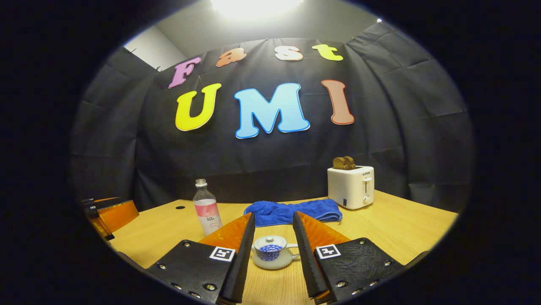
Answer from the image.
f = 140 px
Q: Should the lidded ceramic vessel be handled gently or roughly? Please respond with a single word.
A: Gently
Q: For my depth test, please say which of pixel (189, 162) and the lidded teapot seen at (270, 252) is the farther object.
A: pixel (189, 162)
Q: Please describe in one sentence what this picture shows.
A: A gripper with two orange-and-black fingers faces a wooden table holding a lidded ceramic pot, a bottle with a pink label, a blue cloth and a white toaster containing bread, with colorful letters reading "Fast UMI" on a black backdrop behind them.
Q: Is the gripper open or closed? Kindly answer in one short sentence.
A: The gripper is open.
